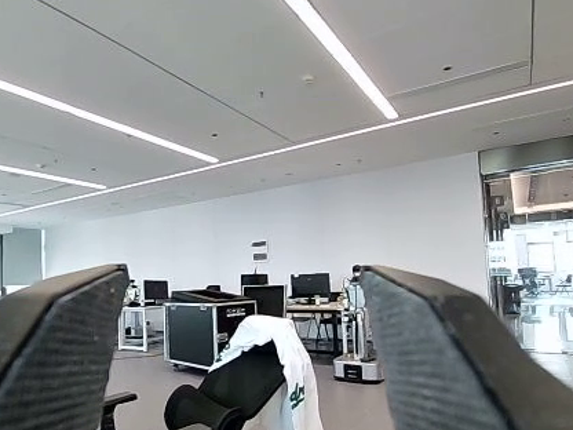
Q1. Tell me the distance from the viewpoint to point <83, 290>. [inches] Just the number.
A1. 2.8

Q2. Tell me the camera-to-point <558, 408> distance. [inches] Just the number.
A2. 2.1

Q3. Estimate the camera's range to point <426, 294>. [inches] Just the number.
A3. 2.9

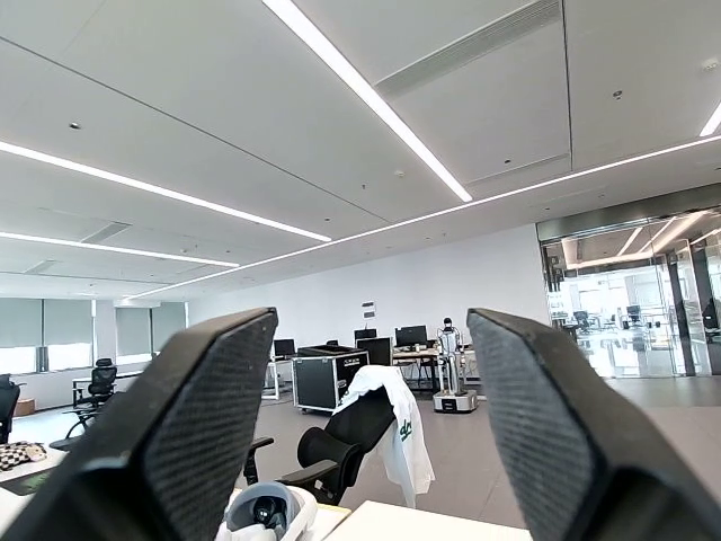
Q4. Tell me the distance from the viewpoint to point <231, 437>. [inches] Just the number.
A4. 2.9

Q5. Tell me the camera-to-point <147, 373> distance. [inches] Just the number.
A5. 2.4

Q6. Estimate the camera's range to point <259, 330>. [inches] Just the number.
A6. 3.3

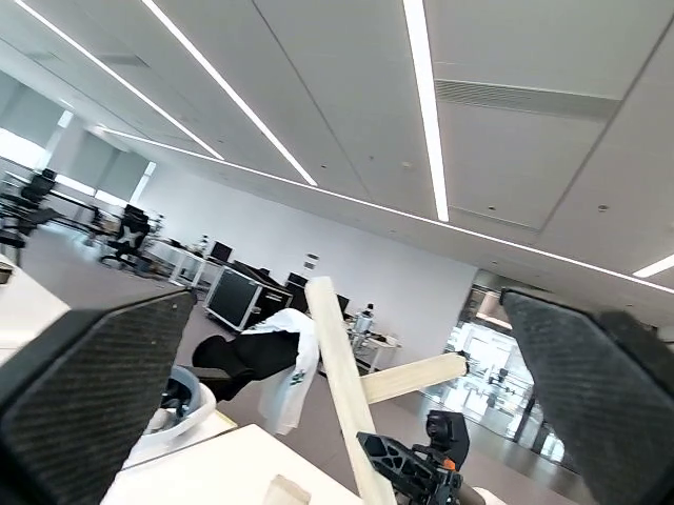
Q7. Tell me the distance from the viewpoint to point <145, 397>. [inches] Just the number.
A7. 2.7

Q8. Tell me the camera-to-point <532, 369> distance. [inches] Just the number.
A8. 3.0

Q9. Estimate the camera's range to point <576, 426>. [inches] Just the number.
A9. 2.4

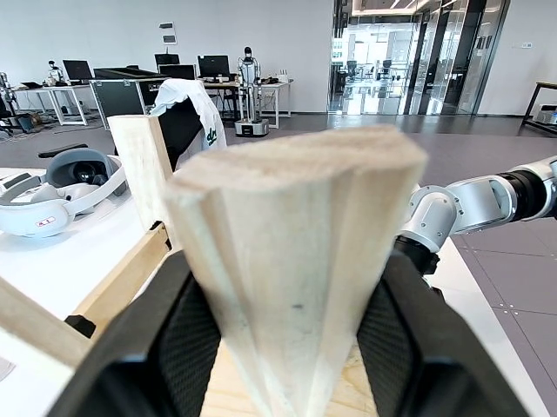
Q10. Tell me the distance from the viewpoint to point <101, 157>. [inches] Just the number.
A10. 24.5

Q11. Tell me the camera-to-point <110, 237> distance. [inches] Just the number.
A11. 19.6

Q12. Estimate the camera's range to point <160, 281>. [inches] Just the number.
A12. 2.6

